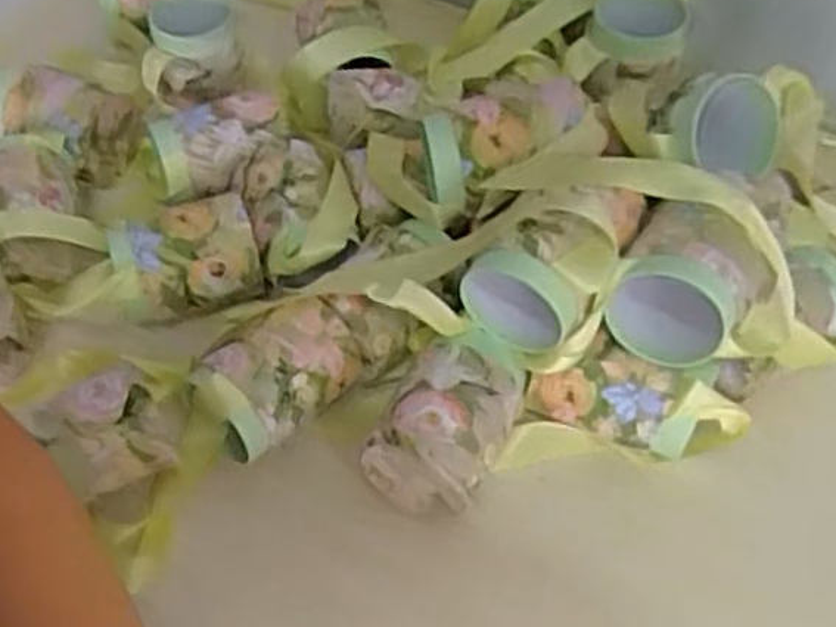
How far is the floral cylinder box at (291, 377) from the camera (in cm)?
61.7
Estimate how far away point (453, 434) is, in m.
0.550
